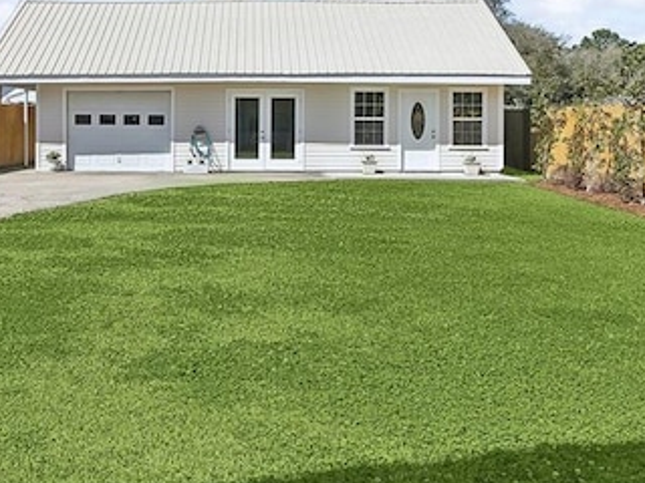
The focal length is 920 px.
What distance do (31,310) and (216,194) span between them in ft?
30.9

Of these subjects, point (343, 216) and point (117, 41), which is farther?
point (117, 41)

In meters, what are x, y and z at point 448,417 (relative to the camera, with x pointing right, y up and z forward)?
(0.62, -0.88, 4.69)

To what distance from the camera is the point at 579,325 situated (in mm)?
6803

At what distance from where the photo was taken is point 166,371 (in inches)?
214

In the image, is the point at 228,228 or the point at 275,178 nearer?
the point at 228,228

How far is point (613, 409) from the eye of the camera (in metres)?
4.89

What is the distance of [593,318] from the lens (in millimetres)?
7028

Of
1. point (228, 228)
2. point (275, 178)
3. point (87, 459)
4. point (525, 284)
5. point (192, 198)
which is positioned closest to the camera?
point (87, 459)

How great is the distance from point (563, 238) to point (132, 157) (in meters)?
14.6

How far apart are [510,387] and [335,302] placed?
238cm

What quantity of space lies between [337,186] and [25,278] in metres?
10.5

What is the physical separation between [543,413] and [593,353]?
4.56ft

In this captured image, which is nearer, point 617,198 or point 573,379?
point 573,379

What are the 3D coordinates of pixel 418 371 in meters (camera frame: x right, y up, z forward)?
(0.56, -0.76, 5.50)

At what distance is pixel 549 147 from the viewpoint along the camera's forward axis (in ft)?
74.4

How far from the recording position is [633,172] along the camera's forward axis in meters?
17.5

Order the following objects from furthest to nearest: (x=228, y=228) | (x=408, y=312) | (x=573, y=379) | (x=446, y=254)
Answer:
(x=228, y=228), (x=446, y=254), (x=408, y=312), (x=573, y=379)

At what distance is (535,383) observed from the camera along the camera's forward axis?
17.4 feet

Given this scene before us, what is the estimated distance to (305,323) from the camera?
6.67m

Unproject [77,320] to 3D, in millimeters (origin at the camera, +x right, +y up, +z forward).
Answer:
(-1767, -574, 6600)

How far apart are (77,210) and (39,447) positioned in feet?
32.0

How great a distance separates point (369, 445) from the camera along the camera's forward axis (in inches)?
169
